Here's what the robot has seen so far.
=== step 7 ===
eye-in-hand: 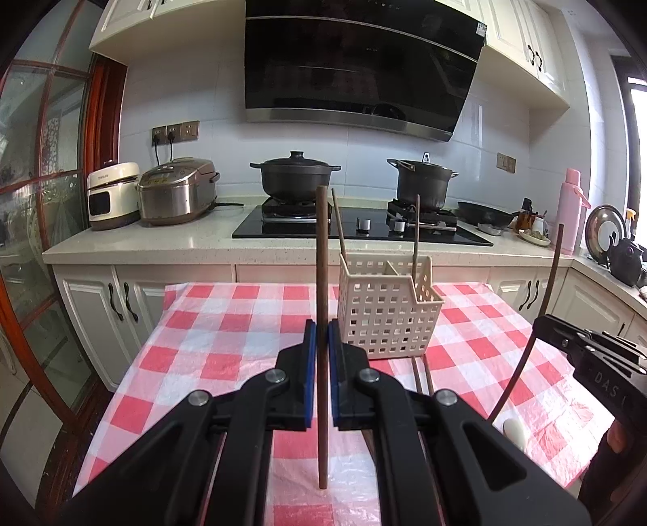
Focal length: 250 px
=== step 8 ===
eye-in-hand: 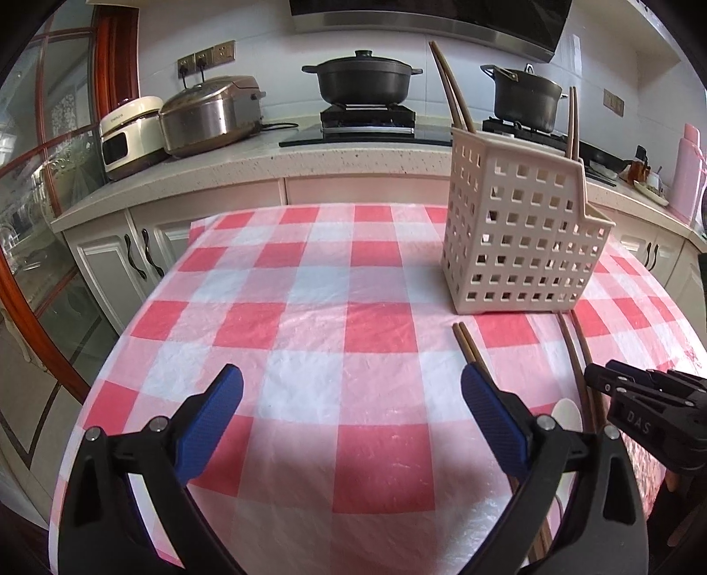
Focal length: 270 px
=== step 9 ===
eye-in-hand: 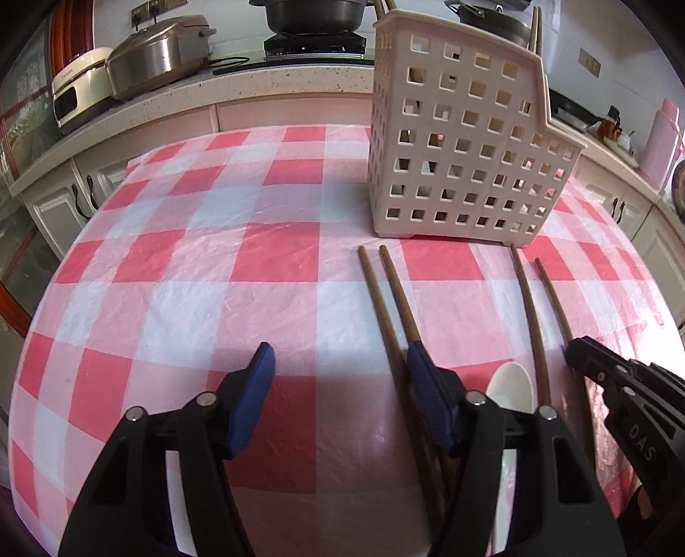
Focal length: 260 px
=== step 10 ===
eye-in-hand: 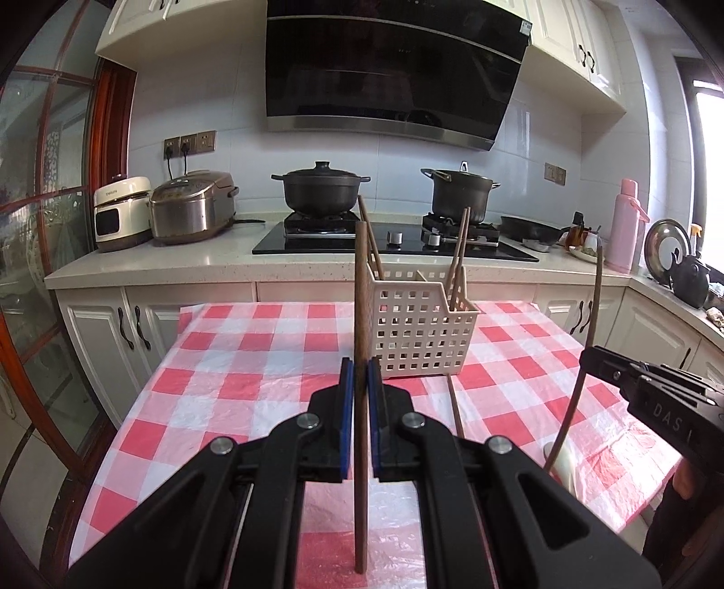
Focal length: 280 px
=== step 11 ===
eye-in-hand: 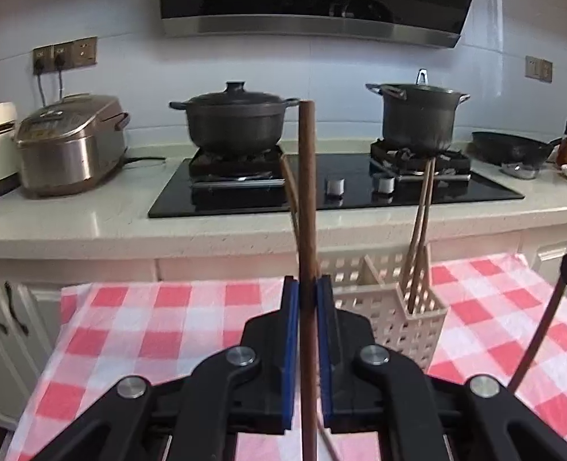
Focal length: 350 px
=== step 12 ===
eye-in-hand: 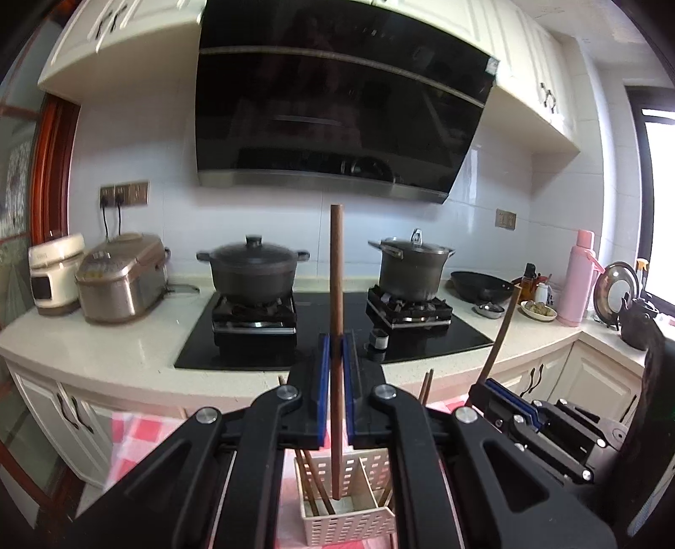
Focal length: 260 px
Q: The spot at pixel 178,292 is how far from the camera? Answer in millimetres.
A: Approx. 779 mm.
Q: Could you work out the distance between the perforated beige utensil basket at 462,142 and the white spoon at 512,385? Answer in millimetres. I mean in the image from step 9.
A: Approx. 131 mm.
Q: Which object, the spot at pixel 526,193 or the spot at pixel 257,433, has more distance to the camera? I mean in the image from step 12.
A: The spot at pixel 526,193.
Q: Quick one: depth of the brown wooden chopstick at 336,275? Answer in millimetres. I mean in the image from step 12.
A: Approx. 122 mm.
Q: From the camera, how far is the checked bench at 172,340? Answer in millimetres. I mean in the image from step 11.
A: Approx. 445 mm.
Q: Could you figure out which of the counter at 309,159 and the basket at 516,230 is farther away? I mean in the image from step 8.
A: The counter.
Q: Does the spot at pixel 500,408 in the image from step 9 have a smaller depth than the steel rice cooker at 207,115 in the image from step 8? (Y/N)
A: Y.
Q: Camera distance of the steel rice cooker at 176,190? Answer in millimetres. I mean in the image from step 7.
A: Approx. 653 mm.
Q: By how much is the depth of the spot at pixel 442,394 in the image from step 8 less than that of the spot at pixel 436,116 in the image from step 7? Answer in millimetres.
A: 678 mm.
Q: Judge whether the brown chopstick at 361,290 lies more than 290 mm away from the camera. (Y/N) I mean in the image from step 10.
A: N.
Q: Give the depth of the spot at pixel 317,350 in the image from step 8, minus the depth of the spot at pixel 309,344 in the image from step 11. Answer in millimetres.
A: 79 mm.
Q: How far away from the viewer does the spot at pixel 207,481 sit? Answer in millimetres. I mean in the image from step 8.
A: Approx. 118 mm.
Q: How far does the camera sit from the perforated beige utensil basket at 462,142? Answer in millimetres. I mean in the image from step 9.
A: Approx. 125 mm.
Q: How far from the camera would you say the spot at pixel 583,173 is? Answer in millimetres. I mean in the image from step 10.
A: Approx. 1101 mm.
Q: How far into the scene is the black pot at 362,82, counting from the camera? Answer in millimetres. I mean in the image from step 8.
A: Approx. 464 mm.
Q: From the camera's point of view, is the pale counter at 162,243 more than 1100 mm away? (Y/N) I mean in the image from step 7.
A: N.
